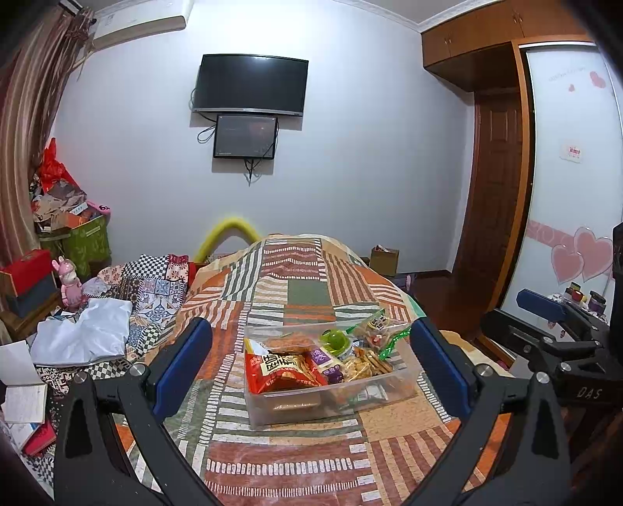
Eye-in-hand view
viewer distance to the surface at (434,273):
2.29 m
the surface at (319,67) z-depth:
1.35 m
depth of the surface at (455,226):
2.17 m
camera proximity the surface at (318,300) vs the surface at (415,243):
The surface at (318,300)
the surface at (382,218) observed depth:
1.89 m
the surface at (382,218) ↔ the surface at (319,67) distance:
1.29 m
